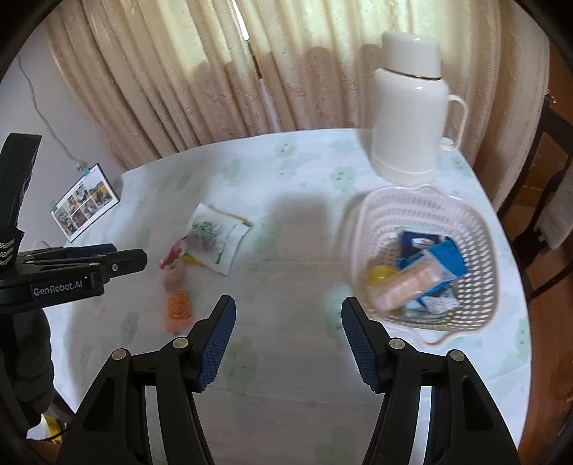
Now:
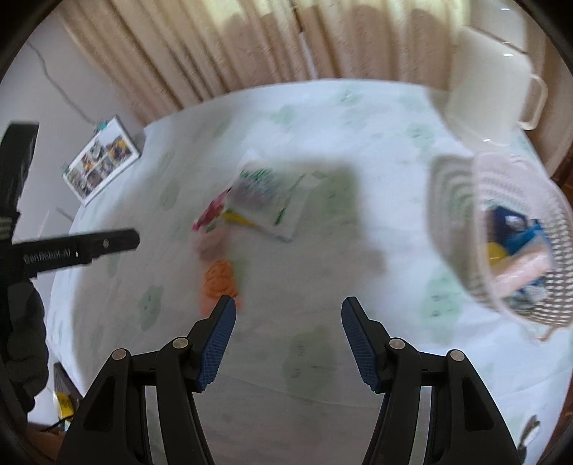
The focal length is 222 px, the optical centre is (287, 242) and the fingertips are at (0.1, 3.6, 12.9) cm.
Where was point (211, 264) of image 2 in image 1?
[172, 294]
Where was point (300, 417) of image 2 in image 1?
[235, 407]
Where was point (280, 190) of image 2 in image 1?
[219, 237]
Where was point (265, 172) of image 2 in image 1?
[209, 223]
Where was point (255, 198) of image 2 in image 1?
[202, 244]
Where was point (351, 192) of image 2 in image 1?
[276, 235]
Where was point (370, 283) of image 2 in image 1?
[283, 305]
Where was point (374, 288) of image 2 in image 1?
[286, 309]
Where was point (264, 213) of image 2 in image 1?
[208, 254]
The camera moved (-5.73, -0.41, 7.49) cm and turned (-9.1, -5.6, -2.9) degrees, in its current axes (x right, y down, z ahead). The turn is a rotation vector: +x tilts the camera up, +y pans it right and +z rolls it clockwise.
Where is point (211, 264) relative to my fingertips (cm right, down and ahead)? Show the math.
Same point in image 1: (172, 294)
Lens distortion: too large to triangulate
Depth ≈ 23.9 cm
Right of the camera ≈ -8.6 cm
Down from the camera ≈ 2.5 cm
Offset = (right, down, depth) - fingertips = (-8.6, 2.5, 23.9) - (0.1, 3.6, 12.9) = (-8.7, -1.1, 11.0) cm
Would closing now pinch that exact spot? no
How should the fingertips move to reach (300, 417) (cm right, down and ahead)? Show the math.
Same point in image 1: (235, 407)
Lens distortion: significant, but it mostly cancels in the depth
Corrected for the turn = (235, 407) rotated by (9.1, 5.6, 2.9) degrees = (255, 353)
Parallax in y = 353 - 417 = -64 px
Pixels from centre = 353 - 242 = 111 px
Depth = (focal length · move down - pixels from centre · move ahead) / parallax = (222 · (-0.41) - 111 · 7.49) / (-64) = (-91.02 - 831.39) / (-64) = -922.41 / (-64) = 14.4 cm
Right of the camera ≈ 1.1 cm
Down from the camera ≈ 14.8 cm
Offset = (right, down, depth) - fingertips = (1.1, 14.8, 14.4) - (0.1, 3.6, 12.9) = (1.0, 11.2, 1.5) cm
Would closing now pinch that exact spot? no
